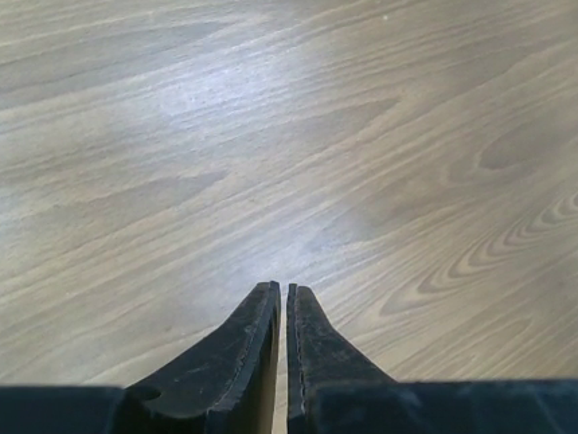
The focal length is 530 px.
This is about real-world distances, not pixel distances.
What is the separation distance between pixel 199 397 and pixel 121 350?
24.2cm

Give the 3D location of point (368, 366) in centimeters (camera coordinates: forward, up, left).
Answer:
(8.4, -2.4, -1.3)

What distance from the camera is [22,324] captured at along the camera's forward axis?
0.887 ft

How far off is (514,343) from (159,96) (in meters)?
0.339

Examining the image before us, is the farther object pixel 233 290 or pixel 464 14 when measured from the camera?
pixel 464 14

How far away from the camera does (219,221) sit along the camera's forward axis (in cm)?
31.2

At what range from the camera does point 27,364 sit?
0.895 ft

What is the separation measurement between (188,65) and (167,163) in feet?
0.185

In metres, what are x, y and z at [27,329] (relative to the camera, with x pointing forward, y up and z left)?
(0.272, -0.058, 0.135)

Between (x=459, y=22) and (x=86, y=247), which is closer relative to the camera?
(x=86, y=247)

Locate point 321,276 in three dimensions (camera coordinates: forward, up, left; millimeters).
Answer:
(344, -39, -22)

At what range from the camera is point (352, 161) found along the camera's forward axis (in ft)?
1.144

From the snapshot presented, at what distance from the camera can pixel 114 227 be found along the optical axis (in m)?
0.287

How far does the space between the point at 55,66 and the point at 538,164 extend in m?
0.358

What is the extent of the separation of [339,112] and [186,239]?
12.8cm

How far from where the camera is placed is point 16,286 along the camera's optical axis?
0.268 meters

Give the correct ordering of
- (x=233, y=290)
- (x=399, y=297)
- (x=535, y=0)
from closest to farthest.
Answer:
(x=233, y=290) → (x=399, y=297) → (x=535, y=0)

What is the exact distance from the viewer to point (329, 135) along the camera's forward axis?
340 mm

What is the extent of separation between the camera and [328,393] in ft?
0.109

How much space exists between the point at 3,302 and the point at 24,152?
0.077m

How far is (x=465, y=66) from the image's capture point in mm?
385

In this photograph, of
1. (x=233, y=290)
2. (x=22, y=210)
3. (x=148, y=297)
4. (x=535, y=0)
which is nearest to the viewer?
(x=22, y=210)
